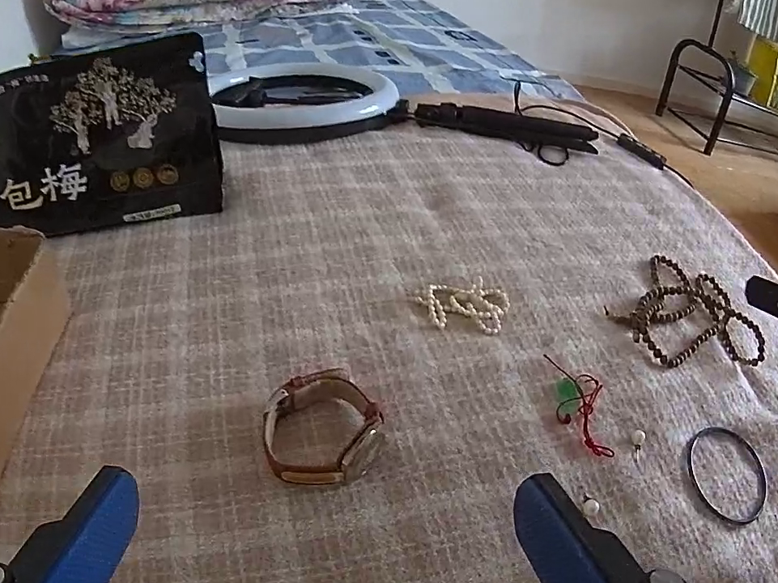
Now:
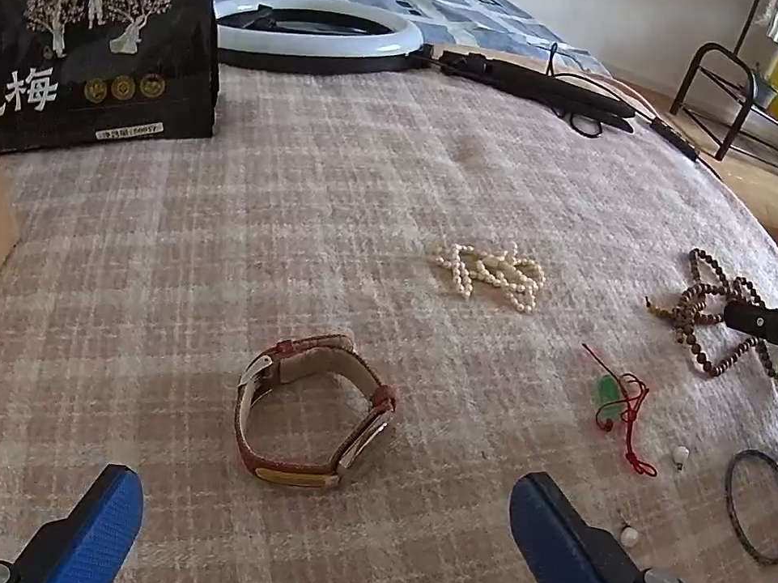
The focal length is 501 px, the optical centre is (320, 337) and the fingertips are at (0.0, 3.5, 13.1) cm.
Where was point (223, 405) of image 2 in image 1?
[253, 430]
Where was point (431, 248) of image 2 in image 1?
[411, 290]
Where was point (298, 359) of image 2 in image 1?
[307, 390]
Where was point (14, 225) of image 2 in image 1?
[68, 301]
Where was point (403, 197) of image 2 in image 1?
[386, 249]
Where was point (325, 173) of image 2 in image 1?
[320, 236]
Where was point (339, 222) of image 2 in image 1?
[334, 277]
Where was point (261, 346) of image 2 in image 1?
[278, 382]
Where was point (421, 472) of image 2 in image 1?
[409, 467]
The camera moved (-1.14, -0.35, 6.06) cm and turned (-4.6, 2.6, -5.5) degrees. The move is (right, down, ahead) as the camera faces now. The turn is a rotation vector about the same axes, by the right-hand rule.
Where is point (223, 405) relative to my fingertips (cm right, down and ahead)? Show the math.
Same point in image 1: (253, 430)
Lens distortion: small
Corrected for the turn = (253, 430) rotated by (4.6, -2.6, 5.5) degrees = (224, 382)
Shift in y = 382 - 405 = -23 px
Pixels from centre = 382 - 337 = 45 px
Depth = (focal length * move down - pixels from centre * move ahead) / shift = (501 * (-0.35) - 45 * 6.06) / (-23) = (-175.35 - 272.7) / (-23) = -448.05 / (-23) = 19.5 cm
Right of the camera = (x - centre x) * depth / focal length = (223 - 320) * 19.5 / 501 = -3.8 cm
Down from the camera = (y - centre y) * depth / focal length = (405 - 337) * 19.5 / 501 = 2.6 cm
Offset = (right, down, depth) - fingertips = (-3.8, 2.6, 19.5) - (0.0, 3.5, 13.1) = (-3.8, -0.9, 6.4) cm
Between the fingers? no
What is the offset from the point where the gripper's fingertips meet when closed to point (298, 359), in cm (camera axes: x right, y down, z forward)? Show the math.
Same point in image 1: (307, 390)
Lens distortion: small
Corrected for the turn = (307, 390) rotated by (4.6, -2.6, 5.5) degrees = (281, 347)
Shift in x = 281 - 298 = -17 px
Pixels from centre = 281 - 320 = -39 px
Depth = (focal length * move right - pixels from centre * move ahead) / shift = (501 * (-1.14) - (-39) * 6.06) / (-17) = (-571.14 - (-236.34)) / (-17) = -334.8 / (-17) = 19.7 cm
Right of the camera = (x - centre x) * depth / focal length = (298 - 320) * 19.7 / 501 = -0.9 cm
Down from the camera = (y - centre y) * depth / focal length = (359 - 337) * 19.7 / 501 = 0.9 cm
Offset = (right, down, depth) - fingertips = (-0.9, 0.9, 19.7) - (0.0, 3.5, 13.1) = (-0.9, -2.6, 6.6) cm
Between the fingers? no
